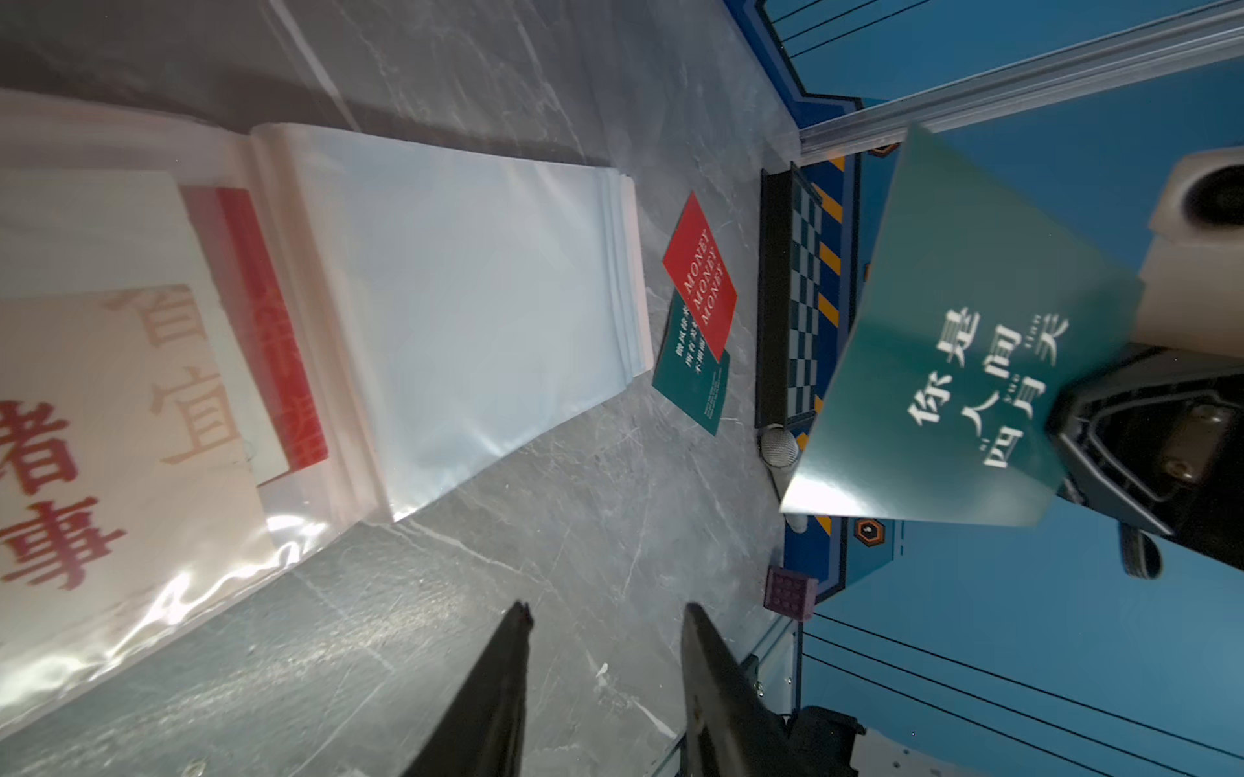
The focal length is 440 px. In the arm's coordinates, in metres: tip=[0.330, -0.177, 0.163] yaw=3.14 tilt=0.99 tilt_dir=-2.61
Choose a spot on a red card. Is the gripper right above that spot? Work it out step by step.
Red card: pixel (693, 257)
Where the gripper would land: (353, 511)
Error right in the image ≈ 0.311 m
Error up in the image ≈ 0.152 m
Image right, in the arm's axes = (cos(yaw), sin(yaw)) = (cos(3.14), sin(3.14)) = (-1.000, 0.002)
Image up, in the arm's axes = (-sin(yaw), cos(yaw)) = (-0.002, -1.000)
Move = error right × image right + error up × image up = 0.311 × (-1.000, 0.002) + 0.152 × (-0.002, -1.000) = (-0.311, -0.151) m
Target = tip + move = (0.330, -0.177) + (-0.311, -0.151) = (0.019, -0.328) m
Length of the move = √((-0.311)² + (-0.151)²) = 0.346 m
Lined up (within 0.02 m)? 0.346 ≥ 0.02, so no
